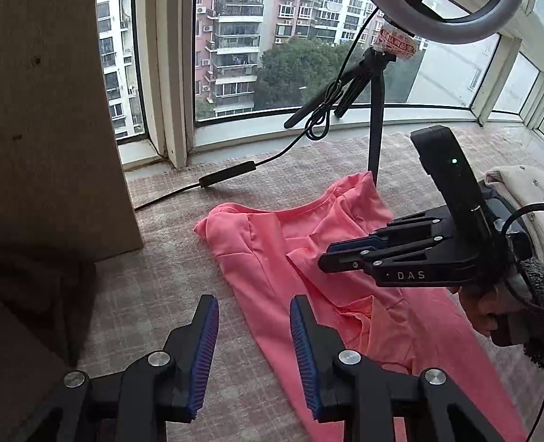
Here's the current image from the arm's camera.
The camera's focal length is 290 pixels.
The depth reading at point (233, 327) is 24.5cm.
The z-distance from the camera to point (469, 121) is 71.1cm.
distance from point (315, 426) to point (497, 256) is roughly 18.3cm
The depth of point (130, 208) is 24.9cm.
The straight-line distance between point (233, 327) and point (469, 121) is 89.8cm.
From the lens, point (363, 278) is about 26.6cm away.
